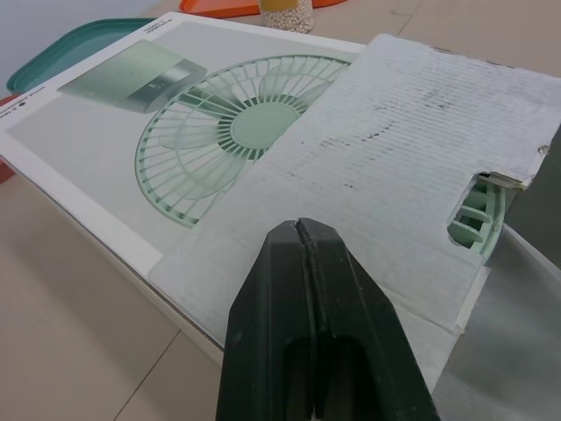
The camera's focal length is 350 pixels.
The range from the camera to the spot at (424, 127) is 0.119 meters.
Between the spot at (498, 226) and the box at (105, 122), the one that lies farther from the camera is the box at (105, 122).
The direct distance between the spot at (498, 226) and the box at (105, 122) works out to 0.162 meters.
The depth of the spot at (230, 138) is 0.141 meters.
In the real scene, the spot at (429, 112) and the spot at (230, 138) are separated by 0.077 meters, point to point.
